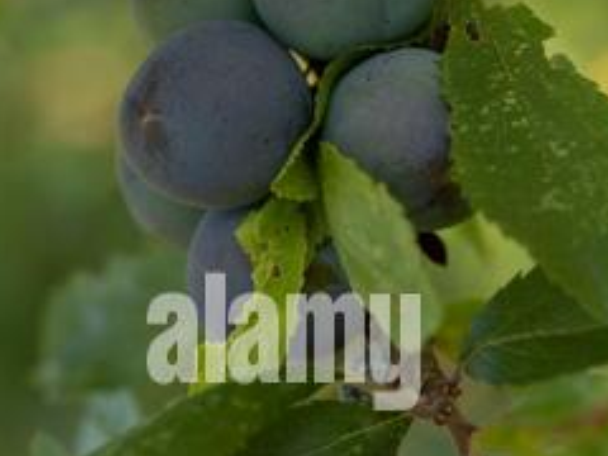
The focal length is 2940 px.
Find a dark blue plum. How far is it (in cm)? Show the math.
Position in the image: (214, 115)
Opposite edges: (150, 183), (277, 44)
Size in pixels = √((277 − 150)² + (183 − 44)²) = 188 px
Physical size ≈ 2.8 cm
Depth = focal length × physical size / size in pixels = 2940 × 2.8 / 188 = 43.8 cm
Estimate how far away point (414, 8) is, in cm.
44.4
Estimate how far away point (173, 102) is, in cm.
43.9
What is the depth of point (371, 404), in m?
0.441
